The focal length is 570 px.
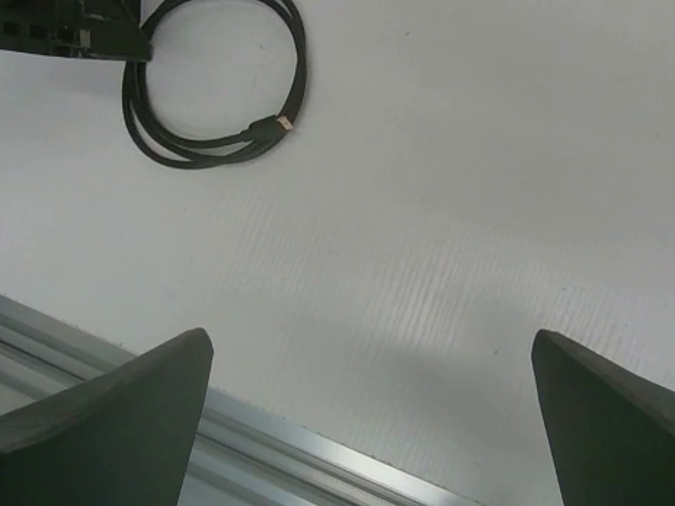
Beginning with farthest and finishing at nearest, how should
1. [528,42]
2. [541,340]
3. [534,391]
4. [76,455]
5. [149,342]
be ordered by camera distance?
1. [149,342]
2. [528,42]
3. [534,391]
4. [541,340]
5. [76,455]

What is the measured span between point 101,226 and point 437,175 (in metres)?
0.237

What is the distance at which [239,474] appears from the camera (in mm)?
364

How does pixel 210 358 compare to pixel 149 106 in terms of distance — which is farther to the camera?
pixel 149 106

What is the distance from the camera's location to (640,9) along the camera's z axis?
1.104 ft

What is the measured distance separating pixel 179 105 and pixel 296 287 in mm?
154

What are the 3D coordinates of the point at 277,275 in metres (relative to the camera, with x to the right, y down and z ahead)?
(-0.038, 0.014, 0.371)

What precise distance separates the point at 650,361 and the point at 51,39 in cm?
38.1

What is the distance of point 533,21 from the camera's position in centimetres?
35.2

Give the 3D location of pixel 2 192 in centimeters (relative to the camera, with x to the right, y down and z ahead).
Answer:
(-24.6, -4.4, 43.1)

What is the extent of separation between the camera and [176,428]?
127 mm

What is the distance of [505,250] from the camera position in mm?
336

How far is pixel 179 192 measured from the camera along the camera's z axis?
1.298ft

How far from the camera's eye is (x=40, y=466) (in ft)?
0.253

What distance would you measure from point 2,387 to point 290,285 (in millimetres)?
229

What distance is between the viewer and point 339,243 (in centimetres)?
36.3

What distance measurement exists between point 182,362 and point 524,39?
0.312 m

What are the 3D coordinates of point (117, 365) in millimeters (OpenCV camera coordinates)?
(-150, 77, 394)

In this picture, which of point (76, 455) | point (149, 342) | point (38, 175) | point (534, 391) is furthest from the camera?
point (38, 175)

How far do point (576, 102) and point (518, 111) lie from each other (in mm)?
35

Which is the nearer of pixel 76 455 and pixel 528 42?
pixel 76 455

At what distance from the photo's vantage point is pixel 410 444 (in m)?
0.338
